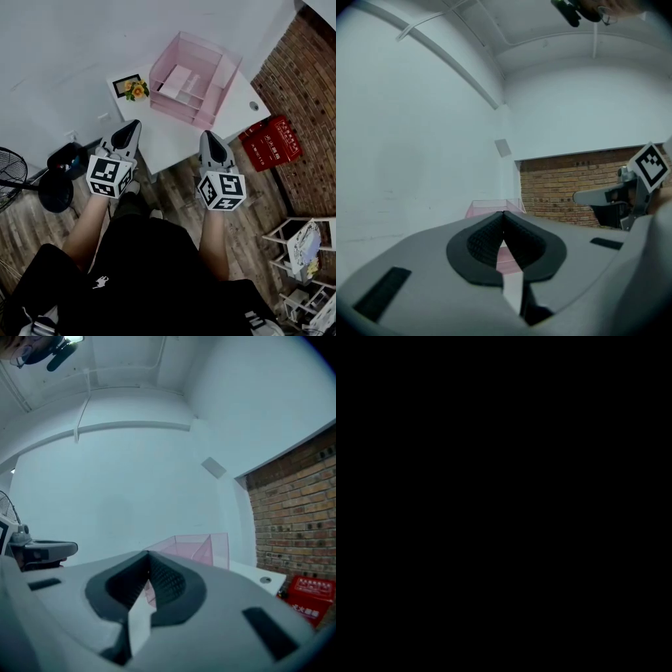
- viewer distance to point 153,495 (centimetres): 75.2
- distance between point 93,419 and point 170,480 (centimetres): 103.8
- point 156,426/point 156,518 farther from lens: point 156,426
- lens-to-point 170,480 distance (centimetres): 81.8
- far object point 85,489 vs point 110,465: point 110,465
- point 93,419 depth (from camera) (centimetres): 64.9
